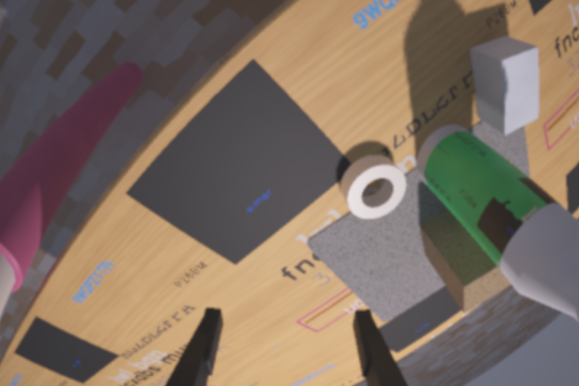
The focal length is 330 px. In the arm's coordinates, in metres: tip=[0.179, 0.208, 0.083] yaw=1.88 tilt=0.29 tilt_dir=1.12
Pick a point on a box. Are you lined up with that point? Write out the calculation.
Box: at (461, 261)
Where the gripper would land: (246, 142)
Offset right in the image ≈ 0.193 m
Offset up in the image ≈ -0.105 m
Image right, in the arm's axes = (cos(yaw), sin(yaw)) = (cos(1.88), sin(1.88)) = (-0.304, 0.953)
Image up, in the arm's axes = (-sin(yaw), cos(yaw)) = (-0.953, -0.304)
Move = offset right × image right + offset up × image up = 0.193 × (-0.304, 0.953) + (-0.105) × (-0.953, -0.304) = (0.041, 0.216) m
Target = tip + move = (0.179, 0.208) + (0.041, 0.216) = (0.220, 0.424) m
Length of the move = √(0.041² + 0.216²) = 0.220 m
Lined up (within 0.02 m)? 0.220 ≥ 0.02, so no
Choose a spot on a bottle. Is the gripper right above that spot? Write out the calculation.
Bottle: at (518, 226)
Where the gripper would land: (246, 142)
Offset right in the image ≈ 0.163 m
Offset up in the image ≈ -0.007 m
Image right, in the arm's axes = (cos(yaw), sin(yaw)) = (cos(1.88), sin(1.88)) = (-0.304, 0.953)
Image up, in the arm's axes = (-sin(yaw), cos(yaw)) = (-0.953, -0.304)
Move = offset right × image right + offset up × image up = 0.163 × (-0.304, 0.953) + (-0.007) × (-0.953, -0.304) = (-0.043, 0.157) m
Target = tip + move = (0.179, 0.208) + (-0.043, 0.157) = (0.136, 0.365) m
Length of the move = √((-0.043)² + 0.157²) = 0.163 m
Lined up (within 0.02 m)? 0.163 ≥ 0.02, so no
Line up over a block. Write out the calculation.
Block: at (506, 83)
Where the gripper would land: (246, 142)
Offset right in the image ≈ 0.206 m
Offset up in the image ≈ 0.064 m
Image right, in the arm's axes = (cos(yaw), sin(yaw)) = (cos(1.88), sin(1.88)) = (-0.304, 0.953)
Image up, in the arm's axes = (-sin(yaw), cos(yaw)) = (-0.953, -0.304)
Move = offset right × image right + offset up × image up = 0.206 × (-0.304, 0.953) + 0.064 × (-0.953, -0.304) = (-0.124, 0.177) m
Target = tip + move = (0.179, 0.208) + (-0.124, 0.177) = (0.055, 0.385) m
Length of the move = √((-0.124)² + 0.177²) = 0.216 m
Already lined up (within 0.02 m)? 0.216 ≥ 0.02, so no
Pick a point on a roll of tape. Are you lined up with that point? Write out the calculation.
Roll of tape: at (382, 195)
Where the gripper would land: (246, 142)
Offset right in the image ≈ 0.122 m
Offset up in the image ≈ -0.058 m
Image right, in the arm's axes = (cos(yaw), sin(yaw)) = (cos(1.88), sin(1.88)) = (-0.304, 0.953)
Image up, in the arm's axes = (-sin(yaw), cos(yaw)) = (-0.953, -0.304)
Move = offset right × image right + offset up × image up = 0.122 × (-0.304, 0.953) + (-0.058) × (-0.953, -0.304) = (0.018, 0.134) m
Target = tip + move = (0.179, 0.208) + (0.018, 0.134) = (0.197, 0.342) m
Length of the move = √(0.018² + 0.134²) = 0.135 m
Lined up (within 0.02 m)? 0.135 ≥ 0.02, so no
